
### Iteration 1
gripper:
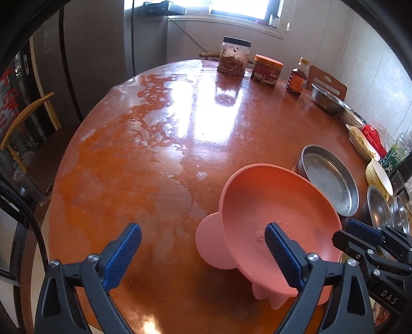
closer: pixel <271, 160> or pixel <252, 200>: Pixel <252, 200>.

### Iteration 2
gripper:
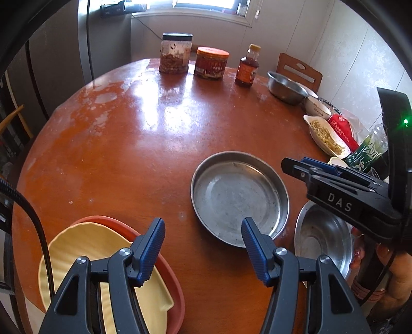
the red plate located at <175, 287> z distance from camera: 119 mm.
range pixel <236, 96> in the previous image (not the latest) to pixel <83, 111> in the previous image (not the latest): 1049 mm.

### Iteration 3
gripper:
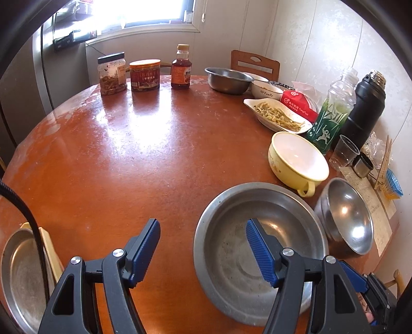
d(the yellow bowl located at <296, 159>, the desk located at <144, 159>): 258 mm.
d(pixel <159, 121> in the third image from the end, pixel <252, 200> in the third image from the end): 187 mm.

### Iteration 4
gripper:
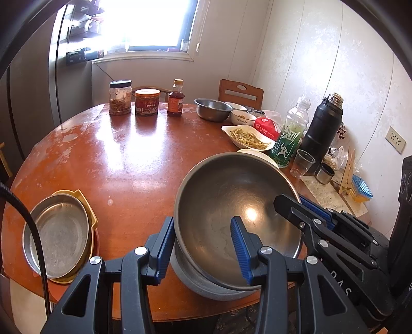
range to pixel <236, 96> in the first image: 328 mm.
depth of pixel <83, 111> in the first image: 777 mm.
